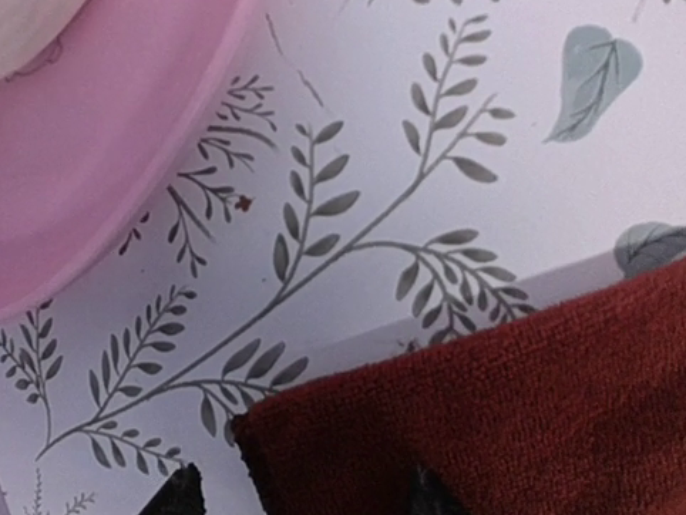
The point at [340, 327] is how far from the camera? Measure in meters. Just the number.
0.106

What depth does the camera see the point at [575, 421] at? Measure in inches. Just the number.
3.4

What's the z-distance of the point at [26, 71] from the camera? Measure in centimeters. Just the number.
12.8

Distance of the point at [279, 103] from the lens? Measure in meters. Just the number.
0.111

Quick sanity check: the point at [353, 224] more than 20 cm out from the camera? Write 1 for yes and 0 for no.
0

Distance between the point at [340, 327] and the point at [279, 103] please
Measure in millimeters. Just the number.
55

